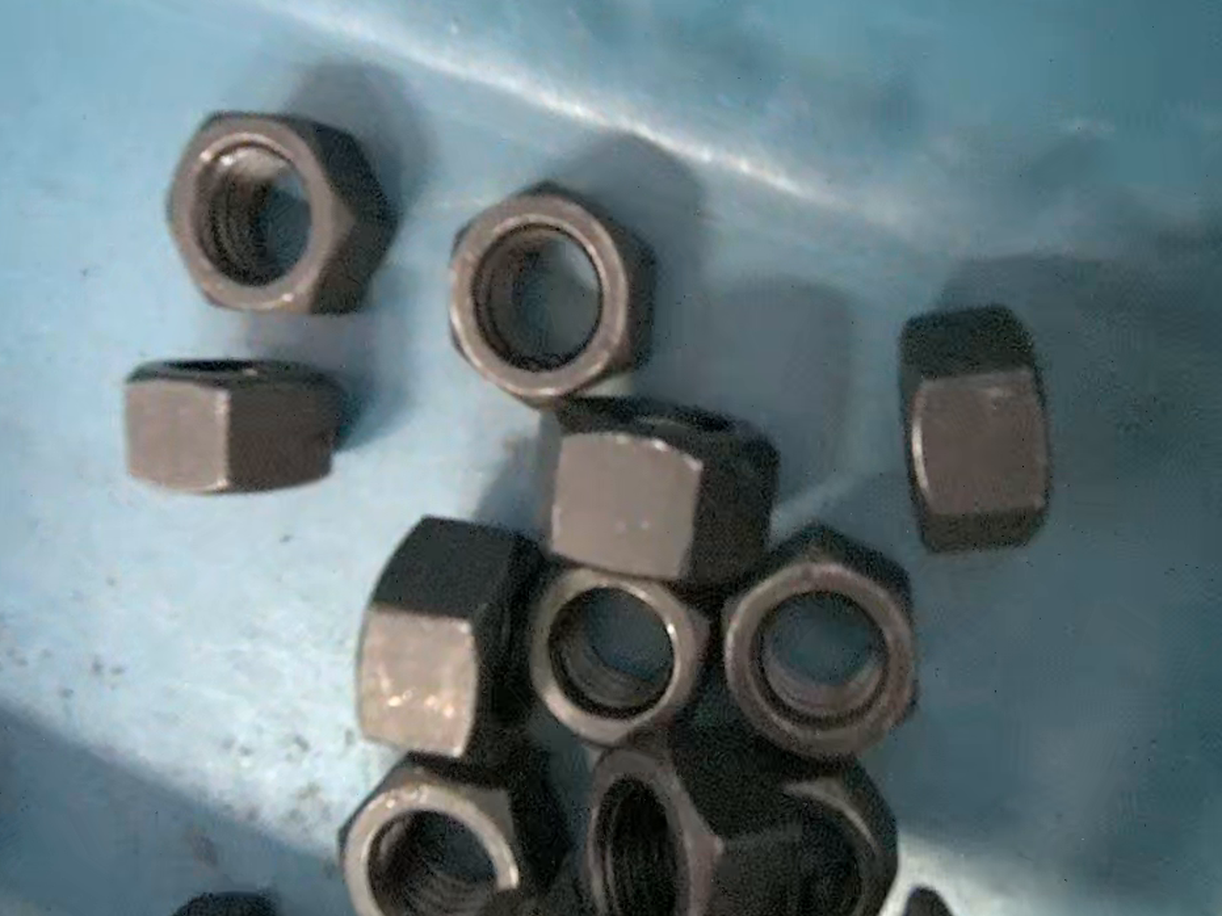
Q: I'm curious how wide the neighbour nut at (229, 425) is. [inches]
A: Approximately 0.5 inches.
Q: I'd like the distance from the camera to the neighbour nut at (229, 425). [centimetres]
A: Approximately 9.3 centimetres.
